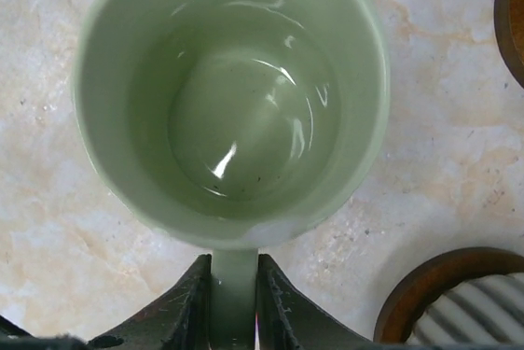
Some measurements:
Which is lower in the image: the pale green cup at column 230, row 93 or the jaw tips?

The jaw tips are lower in the image.

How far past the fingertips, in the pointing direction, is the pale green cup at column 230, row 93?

It's 44 millimeters.

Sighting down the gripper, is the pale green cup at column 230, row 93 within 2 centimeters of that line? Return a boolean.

false

